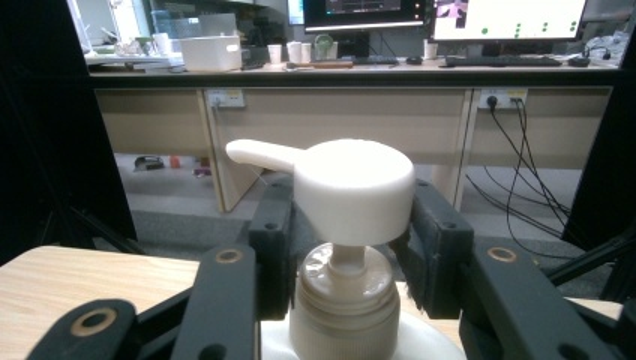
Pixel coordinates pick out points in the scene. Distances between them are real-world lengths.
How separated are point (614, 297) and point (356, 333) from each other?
142.7 centimetres

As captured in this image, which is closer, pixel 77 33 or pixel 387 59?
pixel 77 33

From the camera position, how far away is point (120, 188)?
4.235 ft

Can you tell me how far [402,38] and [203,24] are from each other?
11.915 feet

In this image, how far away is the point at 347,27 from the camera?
1643mm

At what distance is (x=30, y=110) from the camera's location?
1.113m

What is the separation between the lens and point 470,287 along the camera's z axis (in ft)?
0.234

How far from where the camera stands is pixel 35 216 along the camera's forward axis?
1.219m

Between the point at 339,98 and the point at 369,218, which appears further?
the point at 339,98

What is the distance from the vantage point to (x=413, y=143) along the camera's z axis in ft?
4.927

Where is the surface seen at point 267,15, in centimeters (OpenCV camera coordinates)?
(-65.6, -216.4, 427.6)

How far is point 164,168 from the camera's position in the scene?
2375mm

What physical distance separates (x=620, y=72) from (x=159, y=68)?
171.0cm

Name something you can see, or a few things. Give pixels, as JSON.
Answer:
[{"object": "collar", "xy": [344, 288]}]

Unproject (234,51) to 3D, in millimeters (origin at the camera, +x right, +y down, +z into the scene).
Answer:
(-384, -595, 1508)

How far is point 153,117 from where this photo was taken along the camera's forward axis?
5.296ft

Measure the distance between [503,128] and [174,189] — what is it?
1864 millimetres

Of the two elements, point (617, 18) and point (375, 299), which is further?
point (617, 18)
